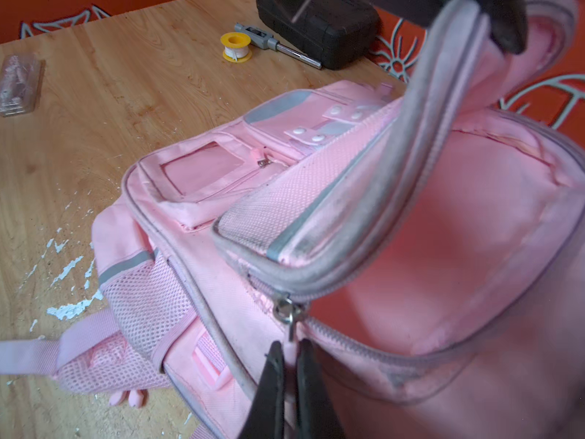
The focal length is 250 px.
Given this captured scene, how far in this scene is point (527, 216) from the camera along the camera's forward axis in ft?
0.453

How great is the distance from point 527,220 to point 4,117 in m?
0.641

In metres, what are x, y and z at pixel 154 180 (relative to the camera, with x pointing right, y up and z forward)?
(-0.114, 0.030, 0.202)

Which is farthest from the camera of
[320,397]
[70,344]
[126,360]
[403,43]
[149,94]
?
[403,43]

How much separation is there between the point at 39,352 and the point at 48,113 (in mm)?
348

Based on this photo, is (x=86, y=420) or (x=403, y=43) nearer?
(x=86, y=420)

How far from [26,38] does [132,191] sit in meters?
0.587

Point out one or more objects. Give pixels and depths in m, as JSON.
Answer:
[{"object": "zip puller", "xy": [288, 319], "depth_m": 0.085}]

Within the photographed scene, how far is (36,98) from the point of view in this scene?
395mm

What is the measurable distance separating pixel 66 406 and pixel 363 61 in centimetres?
63.8

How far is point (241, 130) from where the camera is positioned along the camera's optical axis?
260 mm

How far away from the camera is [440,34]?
0.234 ft

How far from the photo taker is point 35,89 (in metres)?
0.402

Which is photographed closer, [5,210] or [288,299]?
[288,299]

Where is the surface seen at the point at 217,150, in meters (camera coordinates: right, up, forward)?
(-0.075, 0.065, 0.244)

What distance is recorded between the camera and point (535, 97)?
35.9cm

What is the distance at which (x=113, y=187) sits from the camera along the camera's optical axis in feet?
1.071

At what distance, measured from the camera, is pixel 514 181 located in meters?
0.149
